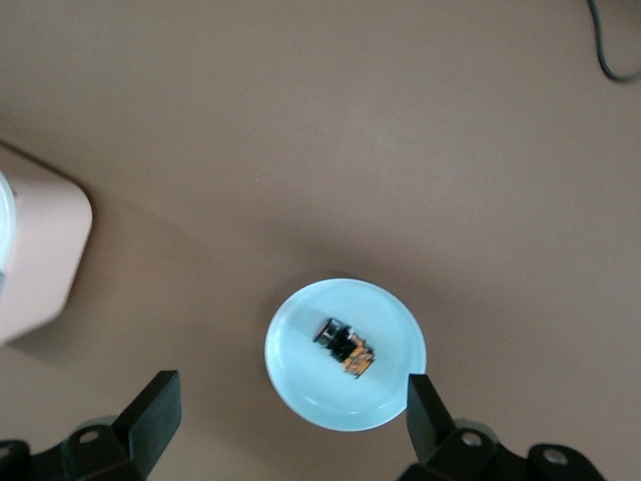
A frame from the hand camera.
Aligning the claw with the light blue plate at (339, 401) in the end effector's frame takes 3 centimeters right and 17 centimeters down.
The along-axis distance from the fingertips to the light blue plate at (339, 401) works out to 29 centimeters.
